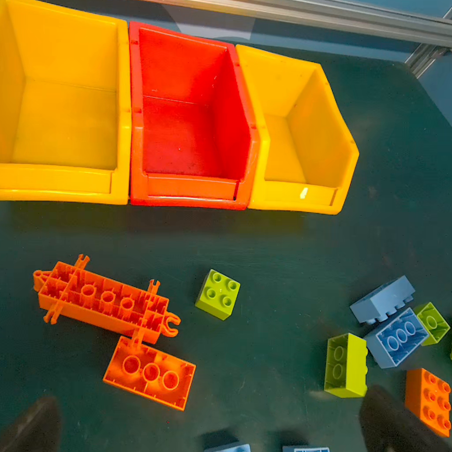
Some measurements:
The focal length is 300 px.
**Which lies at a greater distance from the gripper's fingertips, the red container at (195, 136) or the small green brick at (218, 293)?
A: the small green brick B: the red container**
B: the red container

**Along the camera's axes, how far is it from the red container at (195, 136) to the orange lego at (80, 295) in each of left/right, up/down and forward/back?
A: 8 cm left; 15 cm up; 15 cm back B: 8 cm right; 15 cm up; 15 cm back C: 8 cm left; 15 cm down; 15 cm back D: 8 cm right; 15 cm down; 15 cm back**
C: 8 cm left; 15 cm down; 15 cm back

